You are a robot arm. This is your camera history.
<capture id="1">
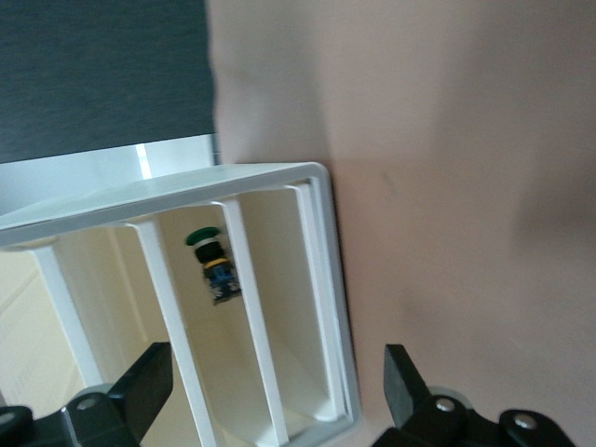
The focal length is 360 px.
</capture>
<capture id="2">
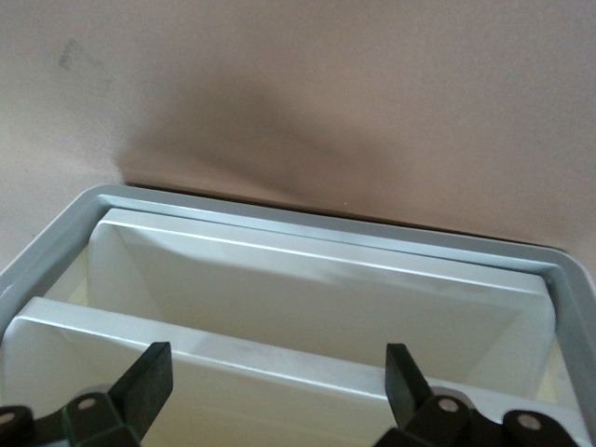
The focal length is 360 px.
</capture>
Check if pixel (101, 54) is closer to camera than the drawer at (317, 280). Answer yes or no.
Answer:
Yes.
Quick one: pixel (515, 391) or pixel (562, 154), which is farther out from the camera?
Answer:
pixel (515, 391)
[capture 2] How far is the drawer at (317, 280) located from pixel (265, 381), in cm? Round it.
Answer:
7
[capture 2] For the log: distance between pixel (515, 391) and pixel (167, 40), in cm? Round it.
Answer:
25
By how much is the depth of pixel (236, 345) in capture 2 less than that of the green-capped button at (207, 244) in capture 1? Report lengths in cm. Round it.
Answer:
23
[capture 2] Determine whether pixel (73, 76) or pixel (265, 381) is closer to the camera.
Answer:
pixel (265, 381)
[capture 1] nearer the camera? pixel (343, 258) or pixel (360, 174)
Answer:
pixel (360, 174)
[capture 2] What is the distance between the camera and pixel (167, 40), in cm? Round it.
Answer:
16
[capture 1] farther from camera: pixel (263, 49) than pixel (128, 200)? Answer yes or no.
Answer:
Yes.
